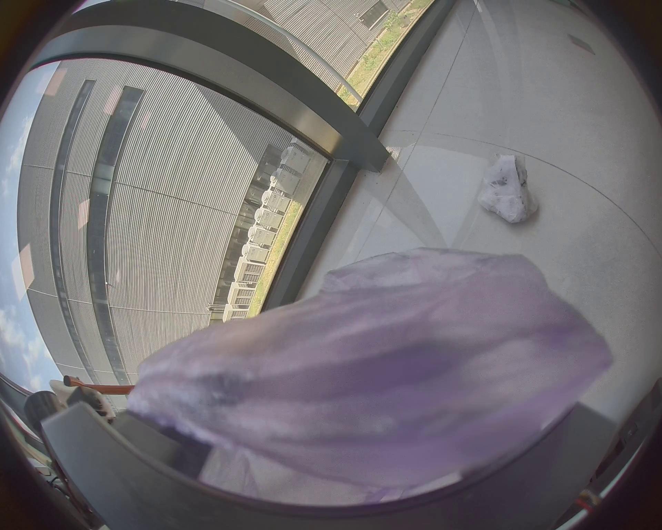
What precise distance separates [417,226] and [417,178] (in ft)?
0.381

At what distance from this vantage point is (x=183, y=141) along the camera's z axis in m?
0.282

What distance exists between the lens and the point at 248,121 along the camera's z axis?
13.17 inches

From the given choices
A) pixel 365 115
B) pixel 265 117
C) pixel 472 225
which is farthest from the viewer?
pixel 365 115

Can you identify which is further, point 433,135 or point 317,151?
point 317,151

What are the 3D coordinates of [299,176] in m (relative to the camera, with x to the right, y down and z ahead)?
(-0.088, -0.256, 0.483)

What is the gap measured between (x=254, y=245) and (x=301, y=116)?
37.3 cm

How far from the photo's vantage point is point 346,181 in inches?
18.77

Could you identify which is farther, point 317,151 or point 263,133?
point 317,151

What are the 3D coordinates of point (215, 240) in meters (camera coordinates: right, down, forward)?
(-0.320, -0.070, 0.448)

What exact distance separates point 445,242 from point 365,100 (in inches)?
19.85

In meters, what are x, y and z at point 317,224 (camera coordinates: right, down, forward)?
(-0.034, -0.115, 0.500)

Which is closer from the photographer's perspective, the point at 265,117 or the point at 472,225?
the point at 472,225

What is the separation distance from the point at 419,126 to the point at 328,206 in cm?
33.0

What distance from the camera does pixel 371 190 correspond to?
446 mm

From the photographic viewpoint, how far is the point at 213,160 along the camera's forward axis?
13.54 inches

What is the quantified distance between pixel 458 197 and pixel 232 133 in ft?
1.701

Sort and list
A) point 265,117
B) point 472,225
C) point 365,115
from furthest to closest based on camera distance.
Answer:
point 365,115
point 265,117
point 472,225

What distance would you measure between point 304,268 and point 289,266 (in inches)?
1.91

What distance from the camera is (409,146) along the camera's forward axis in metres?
0.379

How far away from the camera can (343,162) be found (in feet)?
1.503

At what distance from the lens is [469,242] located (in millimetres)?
276

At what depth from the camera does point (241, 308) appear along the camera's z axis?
60.9 cm
